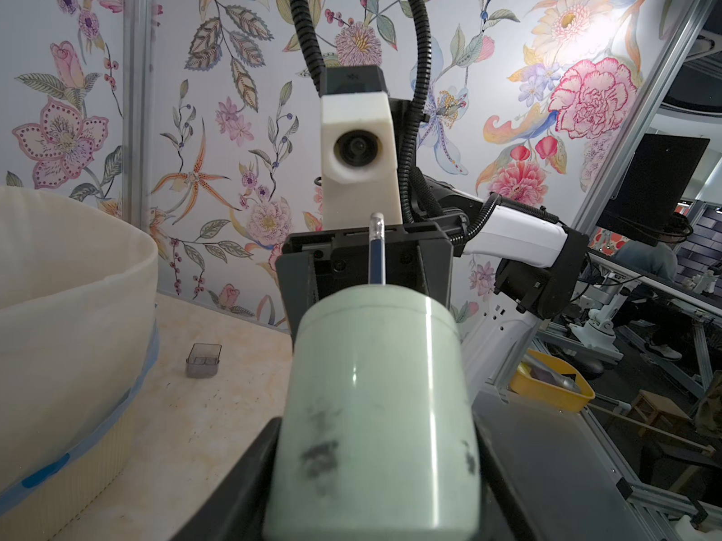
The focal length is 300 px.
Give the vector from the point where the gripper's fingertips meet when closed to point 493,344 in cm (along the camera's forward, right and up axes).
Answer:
(33.4, 18.7, -5.2)

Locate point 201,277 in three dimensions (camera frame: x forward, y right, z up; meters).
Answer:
(0.852, -0.428, -0.018)

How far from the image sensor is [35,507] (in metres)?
0.324

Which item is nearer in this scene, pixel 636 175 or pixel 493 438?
pixel 493 438

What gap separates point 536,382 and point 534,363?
0.091 metres

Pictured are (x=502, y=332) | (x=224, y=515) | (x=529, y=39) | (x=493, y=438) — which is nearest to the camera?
(x=224, y=515)

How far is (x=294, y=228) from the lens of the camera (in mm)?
771

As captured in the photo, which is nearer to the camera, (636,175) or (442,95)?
(442,95)

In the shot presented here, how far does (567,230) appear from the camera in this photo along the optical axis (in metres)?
0.371

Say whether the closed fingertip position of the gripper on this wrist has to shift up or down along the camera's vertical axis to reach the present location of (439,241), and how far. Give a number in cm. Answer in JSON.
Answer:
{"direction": "up", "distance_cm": 6.2}

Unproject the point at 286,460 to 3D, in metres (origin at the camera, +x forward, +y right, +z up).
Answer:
(0.069, -0.016, -0.039)

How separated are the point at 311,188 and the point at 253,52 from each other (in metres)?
0.285

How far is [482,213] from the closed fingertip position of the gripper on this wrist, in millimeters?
238

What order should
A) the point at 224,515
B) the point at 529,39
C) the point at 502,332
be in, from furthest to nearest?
1. the point at 529,39
2. the point at 502,332
3. the point at 224,515

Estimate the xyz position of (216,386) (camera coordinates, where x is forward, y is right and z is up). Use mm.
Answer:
(591, -268, -202)

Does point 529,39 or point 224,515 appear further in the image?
point 529,39

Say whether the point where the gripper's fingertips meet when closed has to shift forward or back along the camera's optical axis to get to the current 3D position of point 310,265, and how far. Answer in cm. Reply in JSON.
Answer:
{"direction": "forward", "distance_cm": 5.8}

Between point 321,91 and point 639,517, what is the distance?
2.986ft

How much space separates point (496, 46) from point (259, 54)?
1.614 feet

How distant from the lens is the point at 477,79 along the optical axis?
0.610 metres

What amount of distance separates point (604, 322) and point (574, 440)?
66.2 cm

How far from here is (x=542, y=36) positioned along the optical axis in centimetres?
57.0

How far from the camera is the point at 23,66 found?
1.669 feet

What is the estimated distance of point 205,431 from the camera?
514mm

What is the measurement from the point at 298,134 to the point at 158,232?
0.451 meters

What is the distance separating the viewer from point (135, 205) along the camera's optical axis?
77.8 cm

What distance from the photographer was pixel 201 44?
65.9 centimetres
